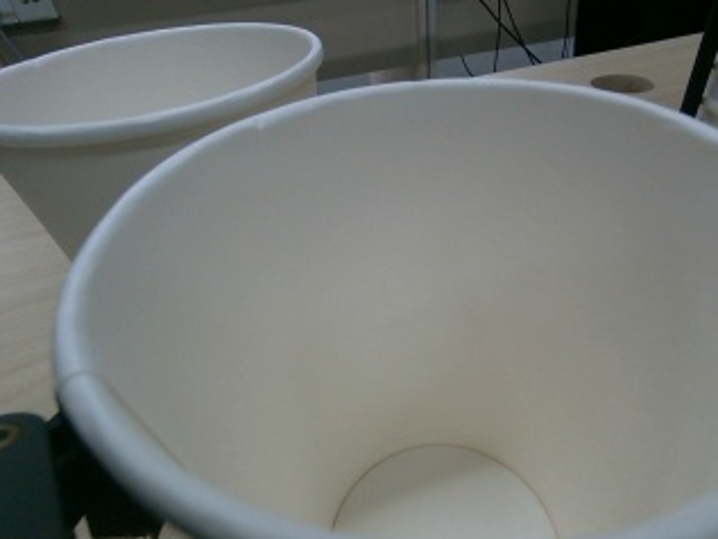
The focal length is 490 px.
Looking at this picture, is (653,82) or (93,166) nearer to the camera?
(93,166)

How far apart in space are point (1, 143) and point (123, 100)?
0.070 metres

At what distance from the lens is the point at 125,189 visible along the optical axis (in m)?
0.103

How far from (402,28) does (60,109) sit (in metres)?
1.538

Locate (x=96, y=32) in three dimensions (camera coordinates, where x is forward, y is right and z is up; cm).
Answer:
(127.9, -66.4, 60.1)

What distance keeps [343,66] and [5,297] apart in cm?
142.3

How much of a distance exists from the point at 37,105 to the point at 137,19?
4.534 ft

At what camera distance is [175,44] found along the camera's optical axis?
0.160m

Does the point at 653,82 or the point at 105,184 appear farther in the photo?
the point at 653,82

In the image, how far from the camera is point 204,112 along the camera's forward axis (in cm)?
9.0

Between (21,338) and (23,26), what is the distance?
53.73 inches

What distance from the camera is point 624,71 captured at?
16.39 inches

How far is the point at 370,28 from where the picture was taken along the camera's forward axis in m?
1.473

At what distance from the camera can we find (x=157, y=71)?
0.162 metres

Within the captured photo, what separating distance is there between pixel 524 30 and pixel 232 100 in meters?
1.783

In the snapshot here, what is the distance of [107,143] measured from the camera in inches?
3.74

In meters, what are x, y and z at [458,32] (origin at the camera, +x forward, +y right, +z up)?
(1.542, 0.319, 0.752)

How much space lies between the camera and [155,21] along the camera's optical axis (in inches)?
51.35

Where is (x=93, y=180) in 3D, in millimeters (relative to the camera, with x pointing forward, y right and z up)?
(101, -53, 18)

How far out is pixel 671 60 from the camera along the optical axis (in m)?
0.429

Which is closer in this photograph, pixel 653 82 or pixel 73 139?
pixel 73 139
